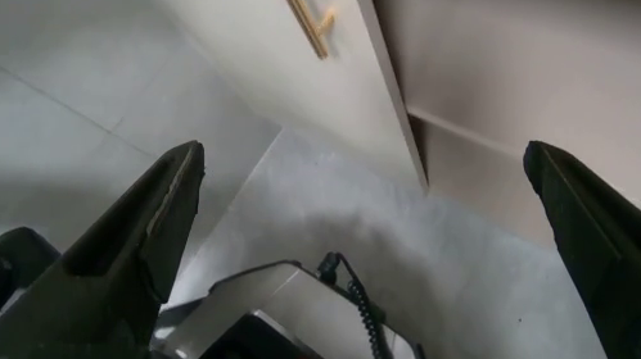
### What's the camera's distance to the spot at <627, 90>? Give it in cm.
43.0 centimeters, roughly.

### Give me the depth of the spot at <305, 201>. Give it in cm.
94.4 centimeters or so.

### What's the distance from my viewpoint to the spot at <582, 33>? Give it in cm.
About 46.8 centimeters.

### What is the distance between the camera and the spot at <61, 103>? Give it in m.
Its depth is about 0.602 meters.

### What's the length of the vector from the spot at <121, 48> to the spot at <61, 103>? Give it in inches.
roughly 4.5 inches

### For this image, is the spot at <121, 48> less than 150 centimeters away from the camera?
Yes

